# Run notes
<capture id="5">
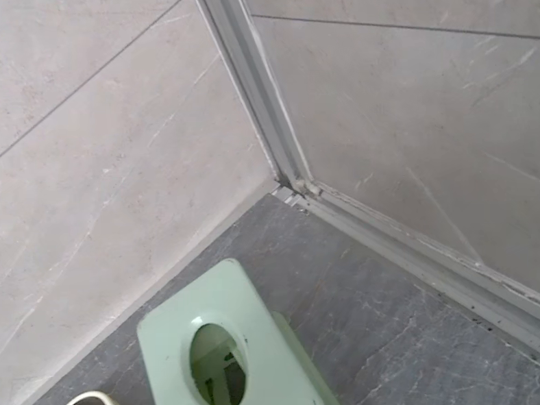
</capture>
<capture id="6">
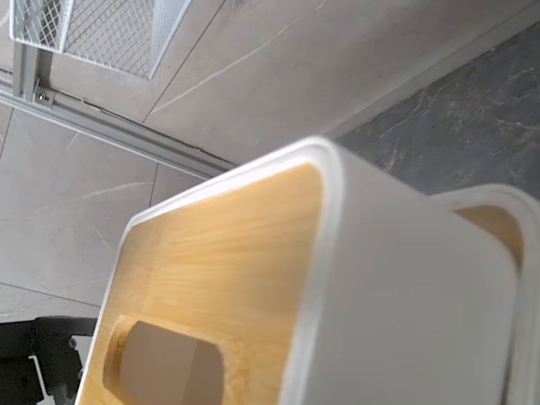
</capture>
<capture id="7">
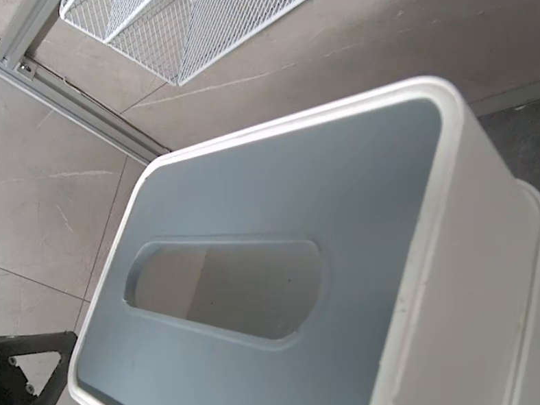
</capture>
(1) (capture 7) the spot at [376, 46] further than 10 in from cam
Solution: Yes
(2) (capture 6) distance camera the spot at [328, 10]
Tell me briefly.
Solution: It's 21.0 in away.
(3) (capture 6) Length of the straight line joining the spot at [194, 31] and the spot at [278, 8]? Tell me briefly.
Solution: It comes to 4.4 in.
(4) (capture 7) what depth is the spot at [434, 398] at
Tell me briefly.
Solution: It's 4.5 in away.
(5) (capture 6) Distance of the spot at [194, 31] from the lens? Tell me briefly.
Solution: Somewhere near 23.2 in.
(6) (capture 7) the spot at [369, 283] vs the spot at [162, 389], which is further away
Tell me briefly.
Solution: The farther one is the spot at [162, 389].
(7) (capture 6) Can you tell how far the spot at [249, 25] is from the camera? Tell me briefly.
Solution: 22.4 in or so.
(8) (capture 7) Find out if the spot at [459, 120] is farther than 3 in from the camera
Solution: Yes
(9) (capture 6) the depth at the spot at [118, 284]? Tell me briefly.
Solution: Around 8.7 in.
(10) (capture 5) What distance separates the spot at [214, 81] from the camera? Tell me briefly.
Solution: About 22.5 in.
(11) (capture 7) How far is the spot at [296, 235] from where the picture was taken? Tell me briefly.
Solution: The depth is 5.9 in.
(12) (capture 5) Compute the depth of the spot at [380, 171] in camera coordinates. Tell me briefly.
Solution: Its depth is about 19.9 in.
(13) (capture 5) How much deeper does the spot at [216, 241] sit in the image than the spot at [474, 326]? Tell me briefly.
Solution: The spot at [216, 241] is farther by 8.3 in.
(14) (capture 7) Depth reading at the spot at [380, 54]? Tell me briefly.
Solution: 22.5 in or so.
